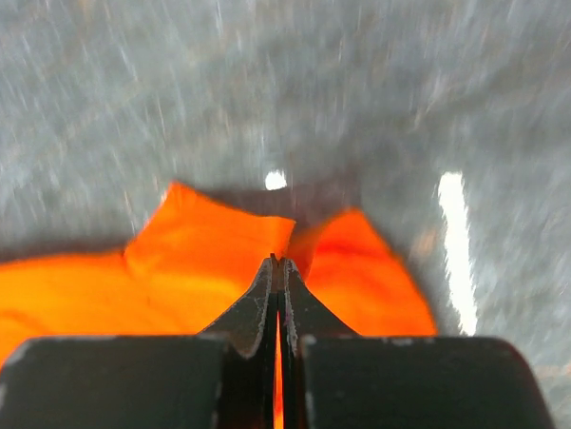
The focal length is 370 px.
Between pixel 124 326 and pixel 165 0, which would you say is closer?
pixel 165 0

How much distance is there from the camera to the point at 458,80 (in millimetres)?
198

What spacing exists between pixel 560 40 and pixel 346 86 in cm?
10.6

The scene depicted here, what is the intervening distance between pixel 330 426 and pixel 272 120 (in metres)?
0.222

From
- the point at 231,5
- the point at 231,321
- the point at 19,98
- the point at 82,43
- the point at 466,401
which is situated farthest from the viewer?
the point at 19,98

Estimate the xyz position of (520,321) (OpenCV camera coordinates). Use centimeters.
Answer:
(14.0, 6.4, 22.0)

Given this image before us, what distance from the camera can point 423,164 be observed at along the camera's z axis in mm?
215

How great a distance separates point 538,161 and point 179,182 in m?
0.225

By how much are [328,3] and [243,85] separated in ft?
0.226

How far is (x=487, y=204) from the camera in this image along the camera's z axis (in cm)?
21.0

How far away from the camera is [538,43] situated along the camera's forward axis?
183 mm

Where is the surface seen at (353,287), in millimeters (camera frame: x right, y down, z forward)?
(43, 46, 233)

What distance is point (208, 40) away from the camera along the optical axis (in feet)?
0.777

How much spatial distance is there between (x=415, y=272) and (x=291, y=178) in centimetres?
9.9

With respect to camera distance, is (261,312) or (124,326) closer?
(261,312)

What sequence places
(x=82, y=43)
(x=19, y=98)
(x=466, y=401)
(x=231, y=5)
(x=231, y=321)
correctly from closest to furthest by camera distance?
1. (x=466, y=401)
2. (x=231, y=321)
3. (x=231, y=5)
4. (x=82, y=43)
5. (x=19, y=98)

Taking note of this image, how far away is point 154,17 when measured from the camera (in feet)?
0.802

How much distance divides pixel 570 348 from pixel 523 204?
92 millimetres

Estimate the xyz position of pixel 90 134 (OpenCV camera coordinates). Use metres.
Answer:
(-0.151, -0.062, 0.286)

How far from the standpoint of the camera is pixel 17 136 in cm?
31.1

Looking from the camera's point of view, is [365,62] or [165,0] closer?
[365,62]

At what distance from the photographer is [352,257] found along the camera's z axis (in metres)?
0.233

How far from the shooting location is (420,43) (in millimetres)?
200
